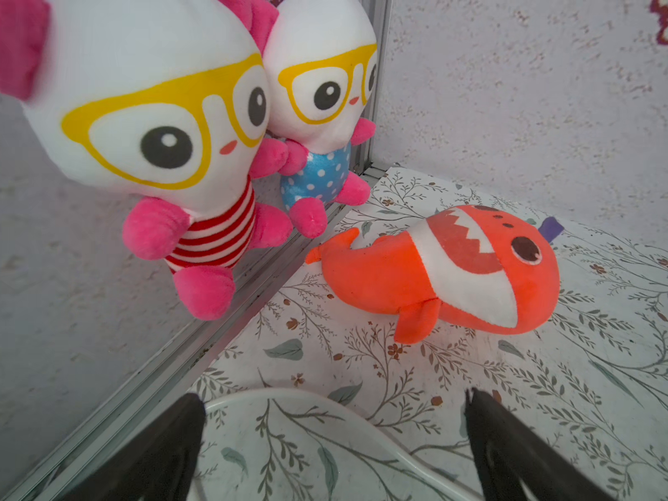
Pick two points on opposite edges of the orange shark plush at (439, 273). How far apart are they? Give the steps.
Physical span ≈ 18.0 cm
Edge pixels: (328, 284), (556, 263)
Span in pixels = √((556 − 328)² + (284 − 263)²) = 229 px
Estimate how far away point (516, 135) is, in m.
0.375
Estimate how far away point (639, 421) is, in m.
0.208
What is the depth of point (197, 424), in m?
0.086
